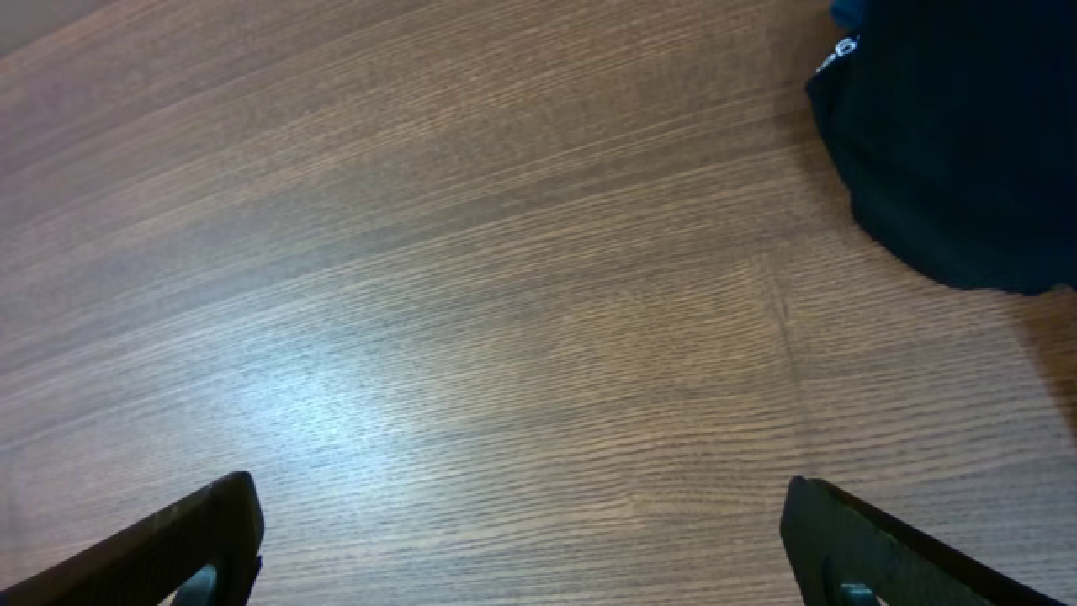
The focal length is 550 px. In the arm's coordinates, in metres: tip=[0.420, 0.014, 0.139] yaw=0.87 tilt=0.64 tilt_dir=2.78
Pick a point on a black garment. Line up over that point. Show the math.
Black garment: pixel (944, 103)
Spot straight below the gripper: (615, 438)
Gap right in the picture ~ 0.127 m
Gap up in the picture ~ 0.125 m
Picture right, in the arm's axes = (cos(yaw), sin(yaw)) = (cos(0.87), sin(0.87)) = (0.645, 0.764)
Picture up, in the arm's axes = (-sin(yaw), cos(yaw)) = (-0.764, 0.645)
Move = gap right * picture right + gap up * picture up = 0.127 * (0.645, 0.764) + 0.125 * (-0.764, 0.645) = (-0.014, 0.178) m
New position = tip + move = (0.420, 0.014) + (-0.014, 0.178) = (0.406, 0.192) m
Length of the move = sqrt((-0.014)**2 + 0.178**2) = 0.179 m
Lined up already (within 0.02 m)? 0.179 >= 0.02, so no
